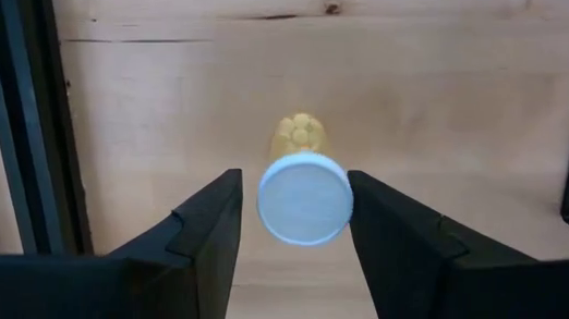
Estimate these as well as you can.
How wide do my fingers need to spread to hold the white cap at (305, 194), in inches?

Approximately 1.0 in.

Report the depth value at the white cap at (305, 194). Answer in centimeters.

9.6 cm from the camera.

